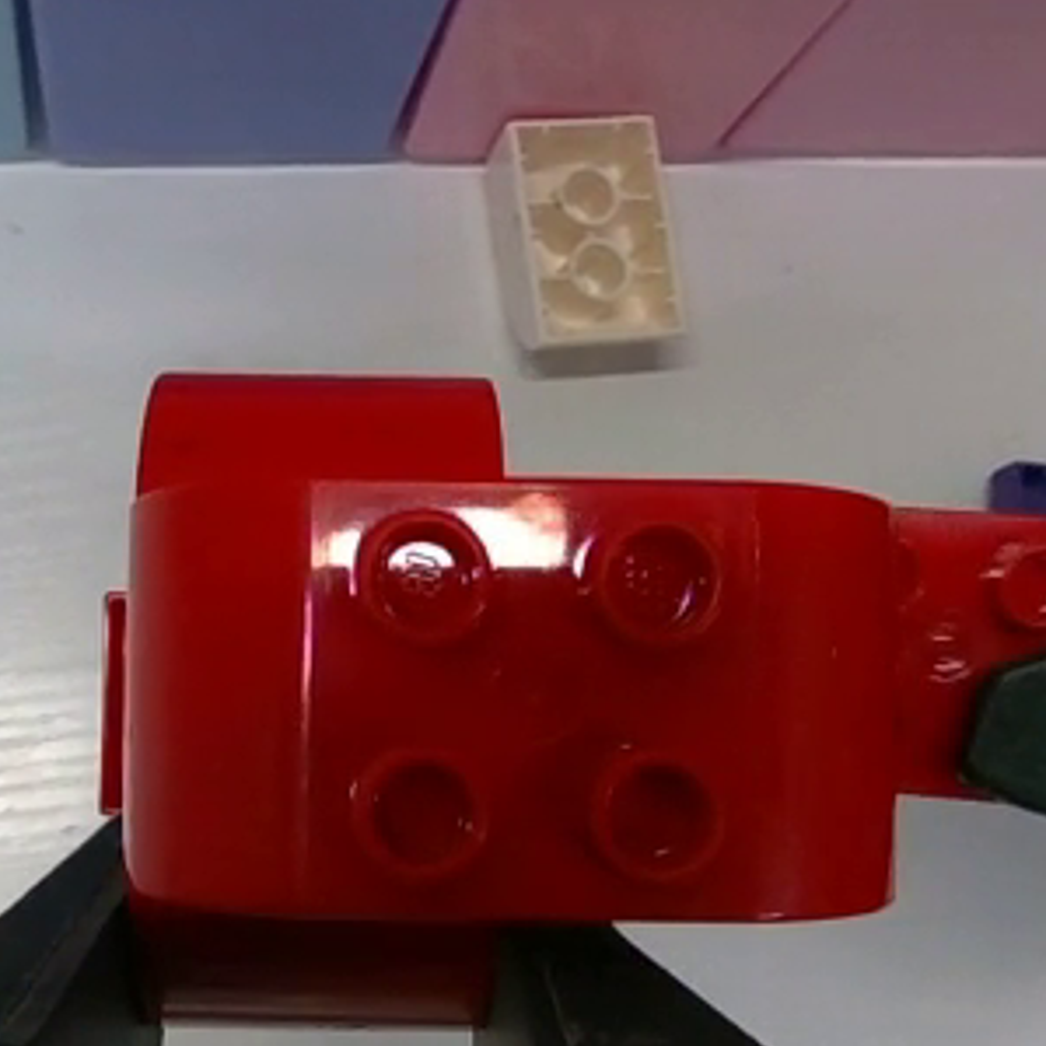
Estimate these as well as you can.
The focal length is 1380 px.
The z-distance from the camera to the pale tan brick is eleven inches.
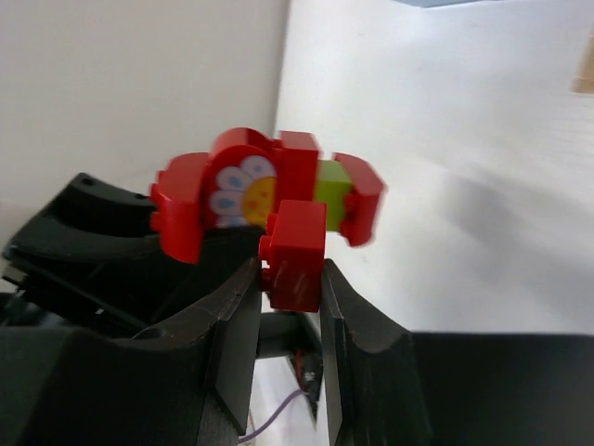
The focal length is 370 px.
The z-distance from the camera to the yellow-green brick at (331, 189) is eight inches.
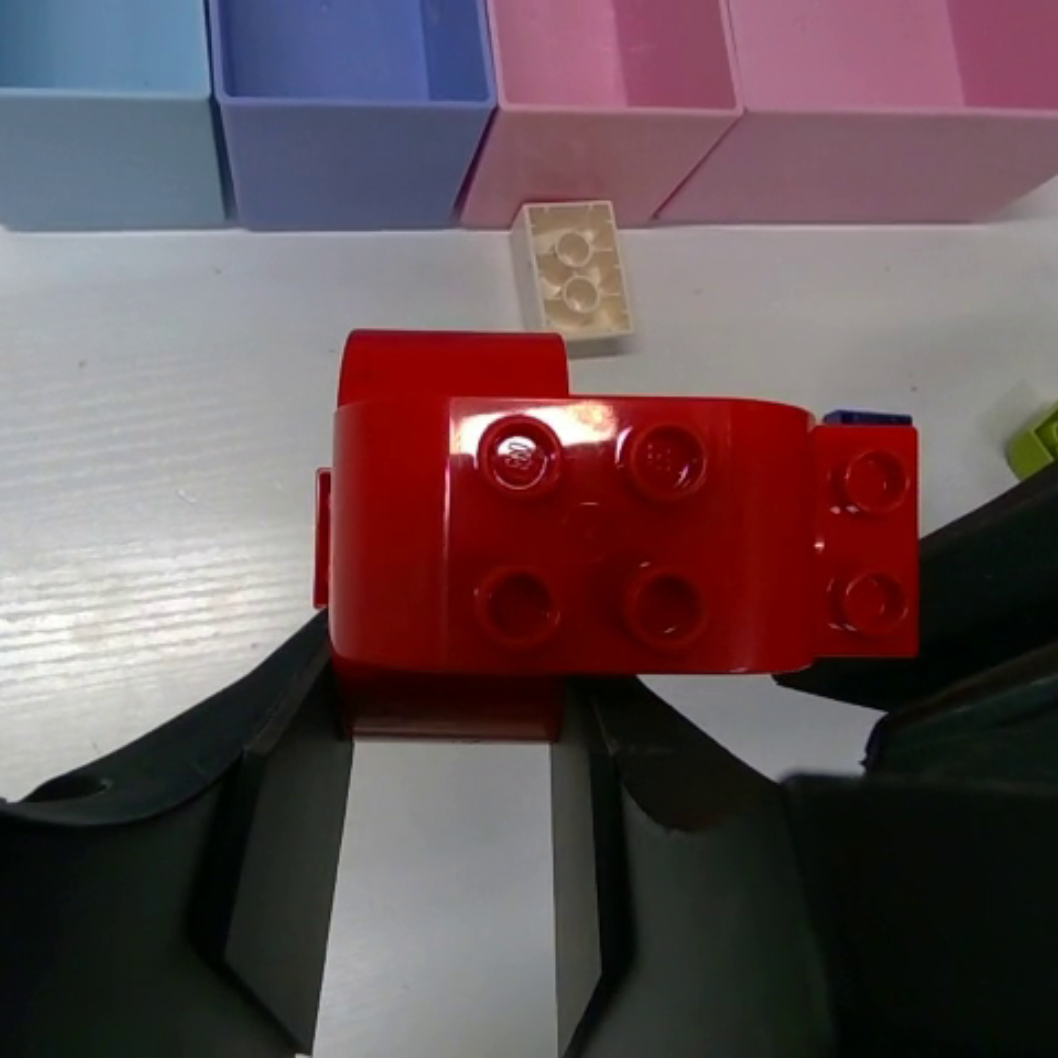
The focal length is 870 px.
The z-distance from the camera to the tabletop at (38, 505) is ten inches.
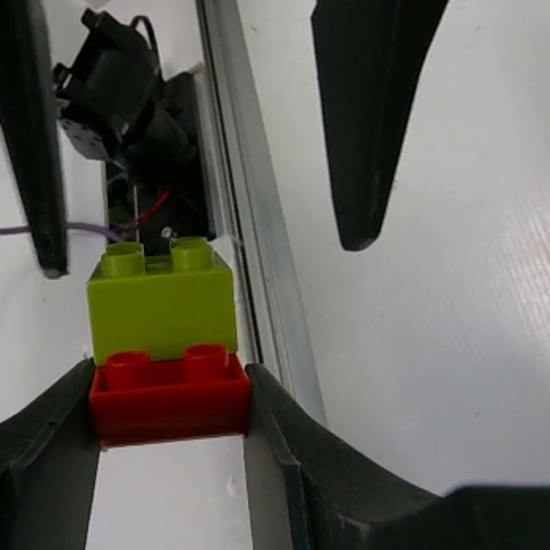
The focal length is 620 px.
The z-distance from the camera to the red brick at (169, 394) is five inches.
